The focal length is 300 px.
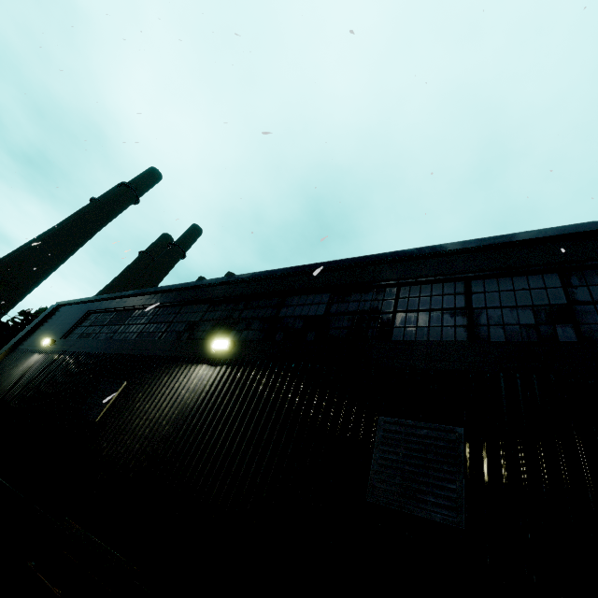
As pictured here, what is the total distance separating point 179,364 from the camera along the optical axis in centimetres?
696

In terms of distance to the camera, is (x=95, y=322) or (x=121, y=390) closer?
(x=121, y=390)

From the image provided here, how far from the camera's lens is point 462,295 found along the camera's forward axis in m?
5.12

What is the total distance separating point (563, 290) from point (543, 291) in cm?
24

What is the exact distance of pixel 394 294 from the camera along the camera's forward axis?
581cm

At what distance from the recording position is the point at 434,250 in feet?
19.0

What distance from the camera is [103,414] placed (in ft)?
22.5

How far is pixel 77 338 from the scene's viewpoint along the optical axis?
442 inches

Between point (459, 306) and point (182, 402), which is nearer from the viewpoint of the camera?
point (459, 306)

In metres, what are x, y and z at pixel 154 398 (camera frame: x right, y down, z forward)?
(-3.13, 2.16, 6.48)

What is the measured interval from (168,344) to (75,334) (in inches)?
257

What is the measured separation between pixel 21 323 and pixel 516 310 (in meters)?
55.5

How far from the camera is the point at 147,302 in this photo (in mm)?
10430

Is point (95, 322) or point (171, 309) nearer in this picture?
point (171, 309)

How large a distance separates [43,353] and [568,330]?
15.1 m

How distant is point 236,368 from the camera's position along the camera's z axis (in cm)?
603

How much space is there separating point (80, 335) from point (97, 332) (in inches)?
41.4

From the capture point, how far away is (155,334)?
8836 mm

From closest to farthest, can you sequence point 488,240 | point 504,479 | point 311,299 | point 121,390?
point 504,479, point 488,240, point 311,299, point 121,390

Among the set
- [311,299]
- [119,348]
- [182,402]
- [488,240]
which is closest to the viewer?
[488,240]

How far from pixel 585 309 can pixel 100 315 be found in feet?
46.5

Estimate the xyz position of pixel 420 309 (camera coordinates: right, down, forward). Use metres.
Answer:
(2.14, 0.19, 5.29)

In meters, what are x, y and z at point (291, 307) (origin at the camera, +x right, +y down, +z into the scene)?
(-0.16, 0.21, 6.91)
